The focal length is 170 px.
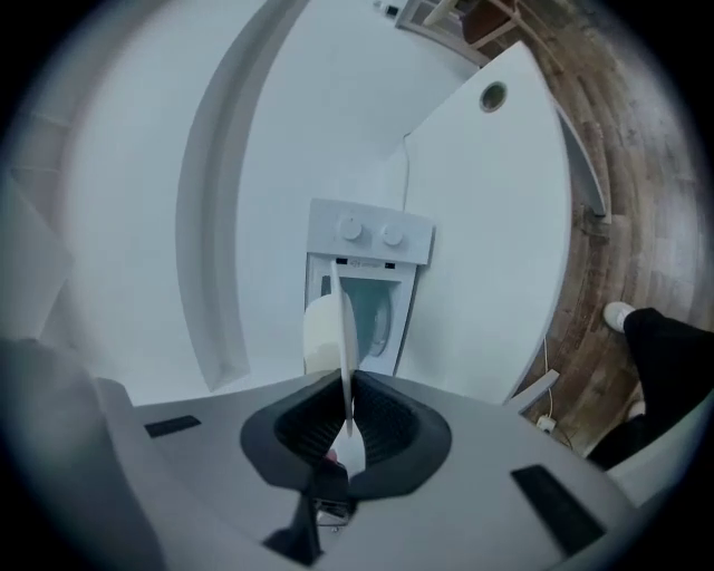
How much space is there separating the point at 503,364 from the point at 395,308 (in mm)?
252

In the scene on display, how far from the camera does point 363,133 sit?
0.54m

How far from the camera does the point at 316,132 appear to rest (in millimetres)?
510

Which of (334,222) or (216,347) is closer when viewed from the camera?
(334,222)

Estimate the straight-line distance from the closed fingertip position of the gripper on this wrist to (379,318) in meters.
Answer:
0.40

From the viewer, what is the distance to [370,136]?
547mm

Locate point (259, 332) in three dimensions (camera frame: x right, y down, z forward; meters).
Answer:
(-0.428, 0.210, 0.674)

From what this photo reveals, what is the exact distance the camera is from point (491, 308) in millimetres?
200

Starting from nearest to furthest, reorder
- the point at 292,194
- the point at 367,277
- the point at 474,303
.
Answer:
1. the point at 474,303
2. the point at 367,277
3. the point at 292,194

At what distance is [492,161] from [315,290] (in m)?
0.38

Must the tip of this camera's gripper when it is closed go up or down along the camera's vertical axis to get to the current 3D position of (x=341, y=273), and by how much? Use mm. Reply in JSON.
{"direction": "up", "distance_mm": 77}

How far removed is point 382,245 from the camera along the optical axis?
301mm

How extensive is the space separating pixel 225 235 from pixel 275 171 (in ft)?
1.02

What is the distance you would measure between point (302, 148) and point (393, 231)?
54.9cm

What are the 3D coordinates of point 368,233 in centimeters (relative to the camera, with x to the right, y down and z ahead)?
(2.2, -9.2, 29.0)

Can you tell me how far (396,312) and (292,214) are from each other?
0.51 metres

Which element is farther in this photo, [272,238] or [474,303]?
[272,238]

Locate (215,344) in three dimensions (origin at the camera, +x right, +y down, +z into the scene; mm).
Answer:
(-665, 278, 641)

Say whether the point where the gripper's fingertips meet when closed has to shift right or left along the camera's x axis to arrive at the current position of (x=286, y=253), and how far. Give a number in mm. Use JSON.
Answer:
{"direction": "left", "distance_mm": 261}

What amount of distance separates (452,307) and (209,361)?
36.63 inches

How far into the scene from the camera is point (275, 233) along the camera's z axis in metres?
0.59

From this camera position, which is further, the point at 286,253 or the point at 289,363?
the point at 289,363

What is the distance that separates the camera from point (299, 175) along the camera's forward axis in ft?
1.79

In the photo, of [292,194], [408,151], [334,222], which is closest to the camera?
[334,222]

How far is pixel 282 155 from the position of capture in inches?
20.22

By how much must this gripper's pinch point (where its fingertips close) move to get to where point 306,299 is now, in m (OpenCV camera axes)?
(-0.093, -0.025, 0.224)

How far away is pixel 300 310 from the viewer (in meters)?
0.68
